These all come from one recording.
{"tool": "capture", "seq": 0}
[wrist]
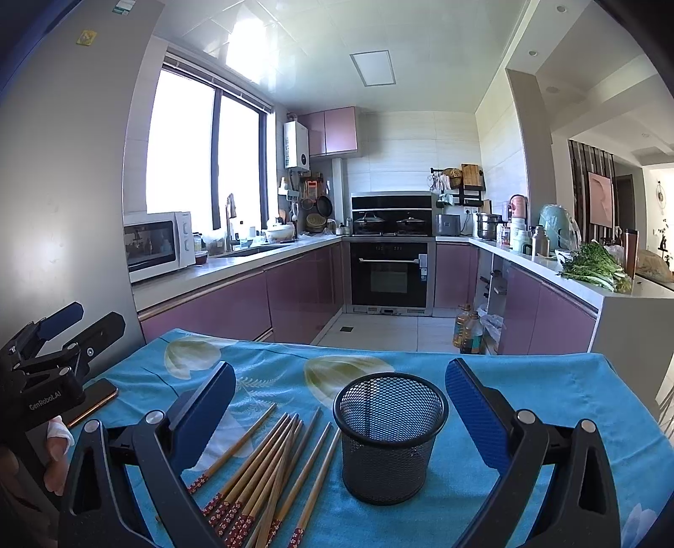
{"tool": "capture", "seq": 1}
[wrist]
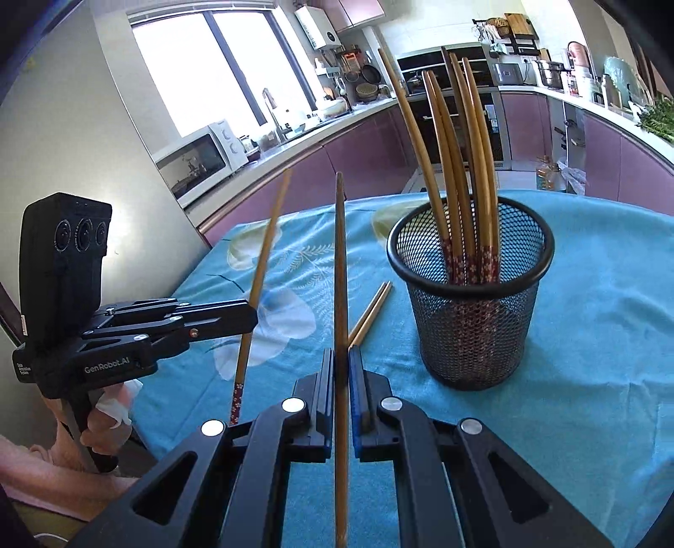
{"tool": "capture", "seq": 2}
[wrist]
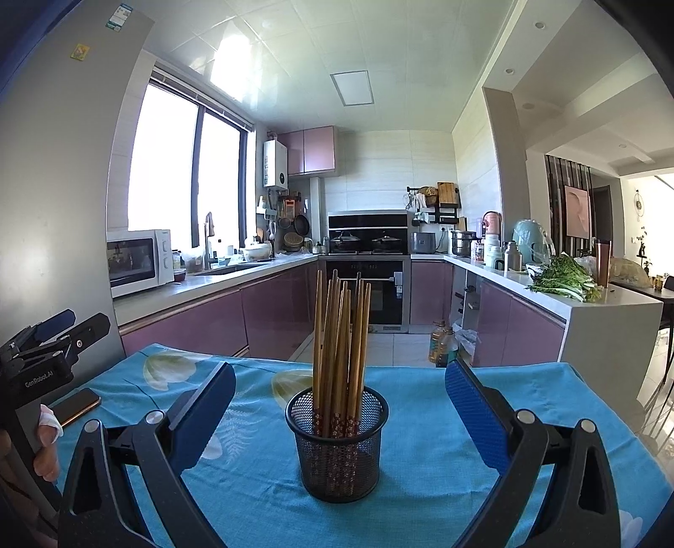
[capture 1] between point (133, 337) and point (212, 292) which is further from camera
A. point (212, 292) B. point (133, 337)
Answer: A.
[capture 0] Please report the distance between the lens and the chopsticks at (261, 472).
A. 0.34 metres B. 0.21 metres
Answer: B.
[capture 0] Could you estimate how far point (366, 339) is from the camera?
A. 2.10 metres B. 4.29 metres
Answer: A.
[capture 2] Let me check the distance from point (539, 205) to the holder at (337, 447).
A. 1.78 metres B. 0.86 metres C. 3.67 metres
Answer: C.
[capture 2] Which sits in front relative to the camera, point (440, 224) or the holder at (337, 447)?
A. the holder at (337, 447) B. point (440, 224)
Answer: A.
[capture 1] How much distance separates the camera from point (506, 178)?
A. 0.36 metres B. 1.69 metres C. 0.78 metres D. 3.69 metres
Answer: B.
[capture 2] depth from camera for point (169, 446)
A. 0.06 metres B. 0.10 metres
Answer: A.
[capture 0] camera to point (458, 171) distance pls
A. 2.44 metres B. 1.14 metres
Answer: A.
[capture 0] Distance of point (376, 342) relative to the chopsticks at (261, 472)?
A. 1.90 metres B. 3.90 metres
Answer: A.
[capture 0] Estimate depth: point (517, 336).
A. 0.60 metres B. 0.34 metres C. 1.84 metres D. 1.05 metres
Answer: D.
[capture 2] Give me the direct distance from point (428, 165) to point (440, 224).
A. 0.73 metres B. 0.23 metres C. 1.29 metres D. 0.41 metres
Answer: A.
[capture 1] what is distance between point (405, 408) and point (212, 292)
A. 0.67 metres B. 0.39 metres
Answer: B.
